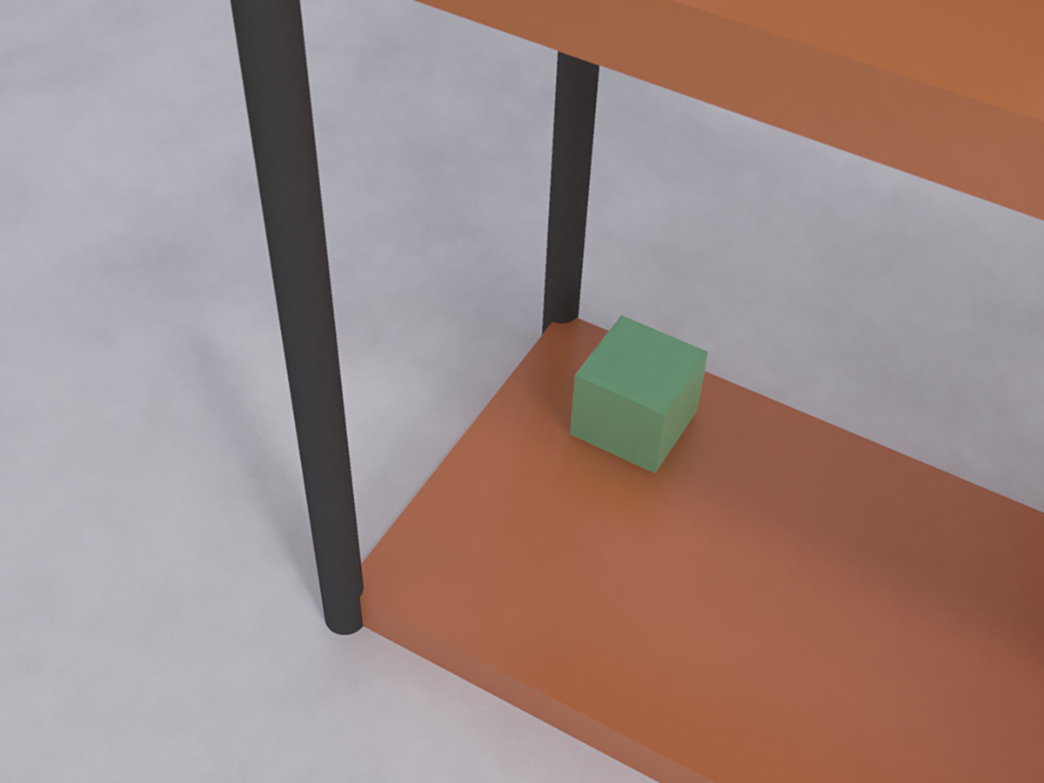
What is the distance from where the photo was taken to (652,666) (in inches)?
17.02

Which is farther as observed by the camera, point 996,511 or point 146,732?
point 996,511

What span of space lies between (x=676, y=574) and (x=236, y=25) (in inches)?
9.84

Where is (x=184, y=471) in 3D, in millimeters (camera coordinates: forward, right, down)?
(503, -126, 30)

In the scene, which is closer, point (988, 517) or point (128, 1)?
point (988, 517)

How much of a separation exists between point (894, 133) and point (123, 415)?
1.211 feet

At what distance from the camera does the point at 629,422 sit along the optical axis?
1.548 feet

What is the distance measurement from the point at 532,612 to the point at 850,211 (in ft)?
0.893

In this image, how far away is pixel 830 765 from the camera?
1.350 ft

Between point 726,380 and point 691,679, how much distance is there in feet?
0.434

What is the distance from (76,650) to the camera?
0.451m

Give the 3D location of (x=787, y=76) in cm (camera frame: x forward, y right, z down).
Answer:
(23.0, 4.6, -5.4)

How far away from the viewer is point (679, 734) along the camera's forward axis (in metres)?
0.417

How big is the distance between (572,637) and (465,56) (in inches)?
13.97

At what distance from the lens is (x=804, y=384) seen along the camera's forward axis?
0.541 m

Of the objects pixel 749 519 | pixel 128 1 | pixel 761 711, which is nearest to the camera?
pixel 761 711

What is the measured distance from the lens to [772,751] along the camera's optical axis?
41.4 cm

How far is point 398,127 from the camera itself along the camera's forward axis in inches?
25.39

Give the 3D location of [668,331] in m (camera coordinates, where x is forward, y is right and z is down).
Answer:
(0.558, 0.061, -0.025)

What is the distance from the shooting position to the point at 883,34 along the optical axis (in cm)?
22.6

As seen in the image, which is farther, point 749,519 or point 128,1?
point 128,1

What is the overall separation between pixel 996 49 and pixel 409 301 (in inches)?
14.38

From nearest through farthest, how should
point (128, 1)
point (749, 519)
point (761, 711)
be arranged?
point (761, 711) → point (749, 519) → point (128, 1)
